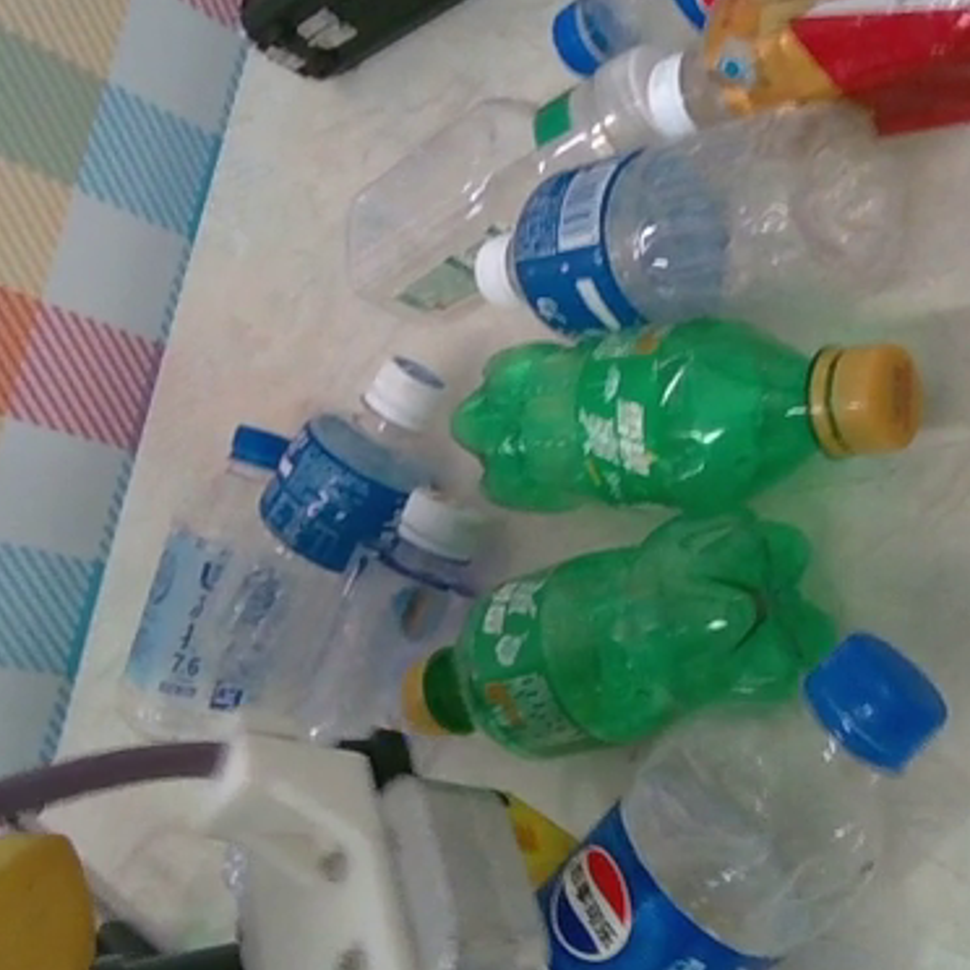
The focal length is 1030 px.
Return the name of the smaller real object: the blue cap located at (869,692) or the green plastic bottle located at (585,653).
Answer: blue cap
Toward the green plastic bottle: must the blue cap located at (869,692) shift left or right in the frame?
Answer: left
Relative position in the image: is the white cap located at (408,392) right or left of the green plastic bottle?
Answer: left
